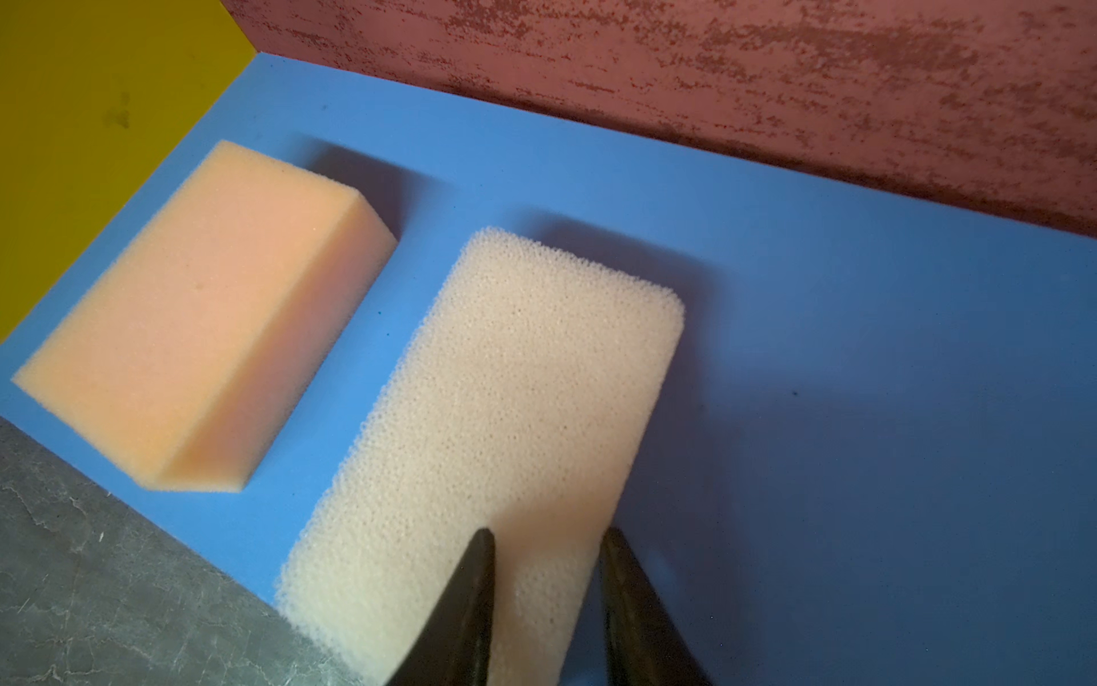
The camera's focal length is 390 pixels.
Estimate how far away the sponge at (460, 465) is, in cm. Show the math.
Real span ≈ 6.9 cm
Edge pixels: (362, 430), (610, 518)
Span in pixels = √((610 - 362)² + (518 - 430)²) = 263 px
Depth = focal length · real span / span in pixels = 390 · 6.9 / 263 = 10.2 cm
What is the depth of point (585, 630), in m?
0.105
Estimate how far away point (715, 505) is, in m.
0.113
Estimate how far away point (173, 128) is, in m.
0.198
